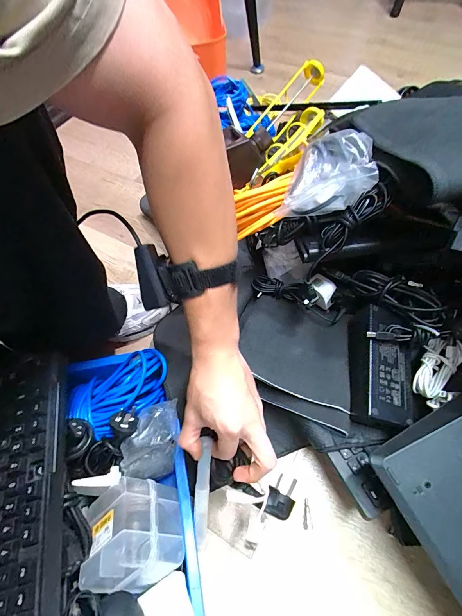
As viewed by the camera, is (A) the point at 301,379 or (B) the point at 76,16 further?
(A) the point at 301,379

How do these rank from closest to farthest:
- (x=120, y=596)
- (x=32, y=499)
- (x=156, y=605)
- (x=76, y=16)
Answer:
(x=76, y=16) → (x=32, y=499) → (x=120, y=596) → (x=156, y=605)

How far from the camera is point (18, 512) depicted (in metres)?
0.314

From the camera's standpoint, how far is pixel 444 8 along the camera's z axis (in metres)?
0.928

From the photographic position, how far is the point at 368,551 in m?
0.420

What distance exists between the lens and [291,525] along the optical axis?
0.439m

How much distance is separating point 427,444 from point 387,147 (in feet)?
1.226

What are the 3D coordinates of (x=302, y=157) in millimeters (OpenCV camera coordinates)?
(101, -214, 445)

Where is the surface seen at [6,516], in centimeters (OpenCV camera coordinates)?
(-22.6, 21.0, 31.6)

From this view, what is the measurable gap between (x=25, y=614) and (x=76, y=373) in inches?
11.15

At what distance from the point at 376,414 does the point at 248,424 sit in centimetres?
18.2

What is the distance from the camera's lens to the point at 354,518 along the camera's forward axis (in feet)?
1.443

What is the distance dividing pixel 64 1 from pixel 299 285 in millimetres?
434

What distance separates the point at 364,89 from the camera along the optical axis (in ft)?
2.314

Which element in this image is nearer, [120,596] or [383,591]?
[120,596]

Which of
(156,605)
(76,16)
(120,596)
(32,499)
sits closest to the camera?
(76,16)

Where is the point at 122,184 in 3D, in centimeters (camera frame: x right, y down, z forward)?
(-27.7, -31.6, 80.0)

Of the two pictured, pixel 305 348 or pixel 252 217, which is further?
pixel 305 348

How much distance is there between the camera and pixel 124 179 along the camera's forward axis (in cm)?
81.8

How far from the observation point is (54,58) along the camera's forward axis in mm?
172

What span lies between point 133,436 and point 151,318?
22.7 centimetres

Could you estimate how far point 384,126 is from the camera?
1.475ft

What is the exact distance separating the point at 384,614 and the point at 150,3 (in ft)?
2.152
